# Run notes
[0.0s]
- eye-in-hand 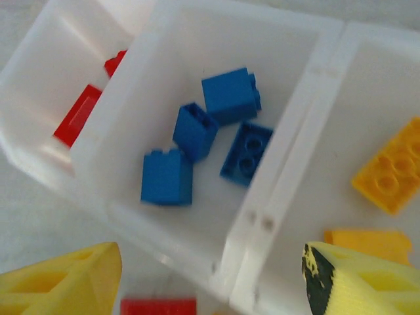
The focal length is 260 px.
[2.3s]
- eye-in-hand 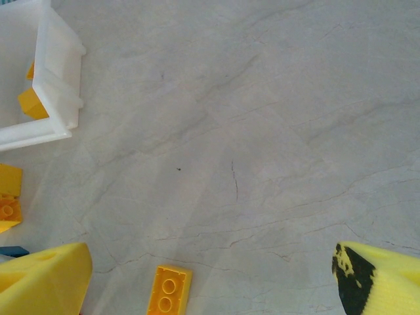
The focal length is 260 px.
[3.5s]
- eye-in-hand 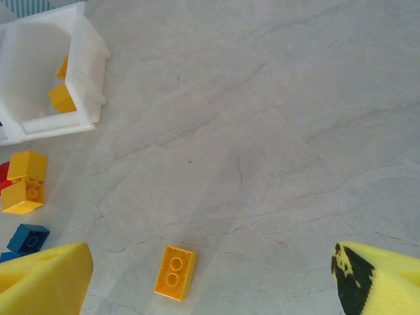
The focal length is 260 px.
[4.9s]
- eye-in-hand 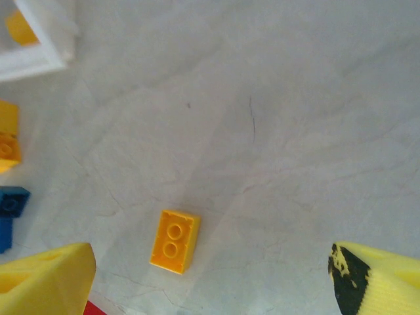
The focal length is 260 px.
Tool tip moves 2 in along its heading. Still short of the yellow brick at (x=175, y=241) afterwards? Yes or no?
Yes

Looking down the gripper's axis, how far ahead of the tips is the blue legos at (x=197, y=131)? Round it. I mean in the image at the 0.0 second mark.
5 in

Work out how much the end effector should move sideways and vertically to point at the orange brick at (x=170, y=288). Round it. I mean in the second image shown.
Left: 1 in / down: 6 in

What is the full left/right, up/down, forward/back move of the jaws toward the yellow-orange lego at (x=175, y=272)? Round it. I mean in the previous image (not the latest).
Left: 1 in / down: 6 in / forward: 5 in

